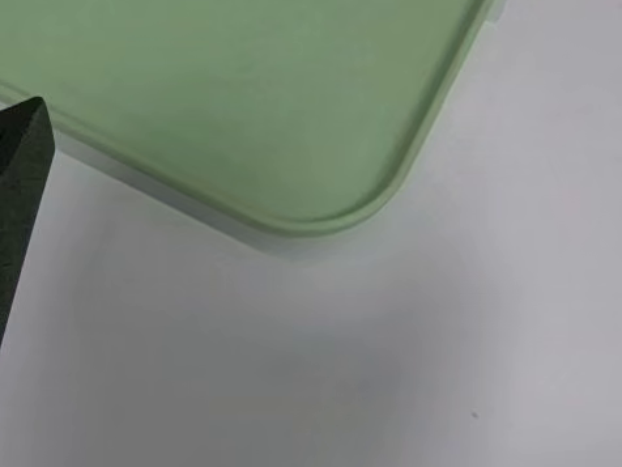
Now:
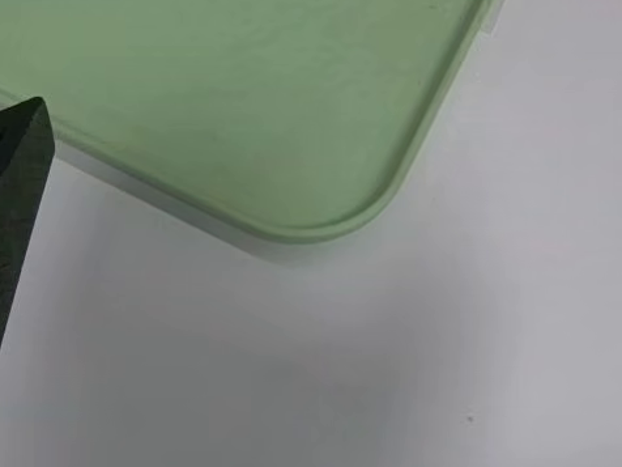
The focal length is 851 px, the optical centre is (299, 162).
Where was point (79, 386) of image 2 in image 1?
[79, 382]
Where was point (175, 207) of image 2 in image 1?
[177, 201]
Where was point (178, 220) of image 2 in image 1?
[179, 214]
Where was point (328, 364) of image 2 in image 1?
[331, 360]
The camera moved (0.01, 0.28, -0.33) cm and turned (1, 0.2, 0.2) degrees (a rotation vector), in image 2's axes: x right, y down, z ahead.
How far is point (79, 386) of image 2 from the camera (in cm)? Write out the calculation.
Match in image 1: (79, 382)
Lens distortion: small
With the camera's turn undone = (79, 382) rotated by (-1, -0.2, -0.2) degrees = (76, 399)
Parallax in y = 399 - 386 = 13 px
Pixels from centre = 399 - 162 = 237 px
Depth = (focal length * move down - pixels from centre * move ahead) / parallax = (851 * 0.28 - 237 * (-0.33)) / 13 = (238.28 - (-78.21)) / 13 = 316.49 / 13 = 24.3 cm
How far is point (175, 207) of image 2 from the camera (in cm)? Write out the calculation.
Match in image 1: (177, 201)
Lens distortion: small
With the camera's turn undone = (177, 201) rotated by (-1, -0.2, -0.2) degrees = (174, 216)
Parallax in y = 216 - 207 = 9 px, too small to triangulate
Depth ≈ 27.0 cm
